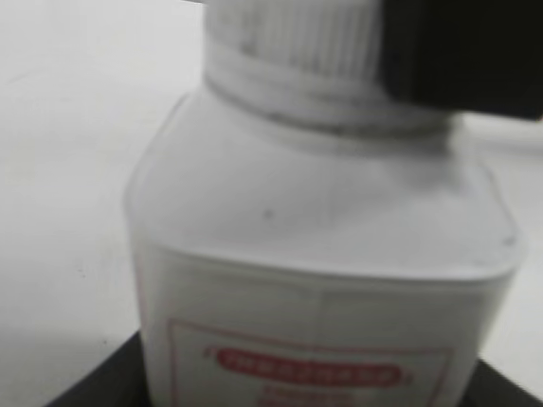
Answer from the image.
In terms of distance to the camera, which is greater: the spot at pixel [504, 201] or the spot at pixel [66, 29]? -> spot at pixel [66, 29]
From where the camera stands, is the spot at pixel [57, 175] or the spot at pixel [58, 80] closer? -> spot at pixel [57, 175]
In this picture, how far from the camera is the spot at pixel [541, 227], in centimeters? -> 24.9
